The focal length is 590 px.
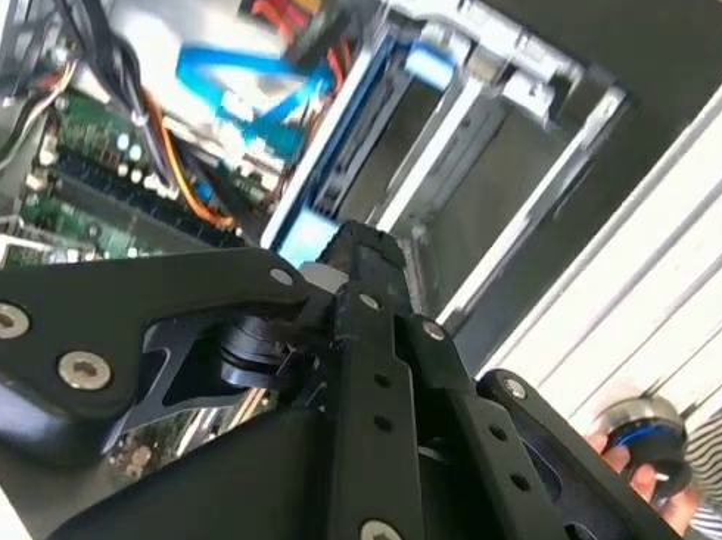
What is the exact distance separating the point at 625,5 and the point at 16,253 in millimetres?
390

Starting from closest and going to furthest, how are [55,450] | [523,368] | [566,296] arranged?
[55,450] < [566,296] < [523,368]

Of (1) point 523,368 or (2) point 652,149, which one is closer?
(2) point 652,149

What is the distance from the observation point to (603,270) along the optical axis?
42.0 centimetres

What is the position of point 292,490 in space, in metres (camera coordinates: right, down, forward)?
(-0.009, 0.029, 0.075)

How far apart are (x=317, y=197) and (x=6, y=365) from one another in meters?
0.175

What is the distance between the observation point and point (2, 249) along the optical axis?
1.208 feet

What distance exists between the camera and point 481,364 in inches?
9.54

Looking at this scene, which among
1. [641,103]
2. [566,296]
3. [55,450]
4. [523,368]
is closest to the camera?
[55,450]

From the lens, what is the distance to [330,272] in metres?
0.146

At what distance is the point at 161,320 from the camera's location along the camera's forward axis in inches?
3.52

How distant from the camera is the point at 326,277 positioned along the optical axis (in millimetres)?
143

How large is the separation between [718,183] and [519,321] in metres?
0.242

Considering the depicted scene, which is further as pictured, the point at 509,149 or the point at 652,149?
the point at 509,149

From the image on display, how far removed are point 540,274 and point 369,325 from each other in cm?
12.4

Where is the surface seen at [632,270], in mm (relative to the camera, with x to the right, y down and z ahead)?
(190, 0, 420)

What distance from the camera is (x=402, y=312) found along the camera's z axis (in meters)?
0.140

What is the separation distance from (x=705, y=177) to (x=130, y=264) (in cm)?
39.6

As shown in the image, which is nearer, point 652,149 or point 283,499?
point 283,499

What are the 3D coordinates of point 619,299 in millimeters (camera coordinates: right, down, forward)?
(186, 22, 431)

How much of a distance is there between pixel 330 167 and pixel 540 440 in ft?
0.481

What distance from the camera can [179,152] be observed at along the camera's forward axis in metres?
0.316

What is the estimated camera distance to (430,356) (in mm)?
123
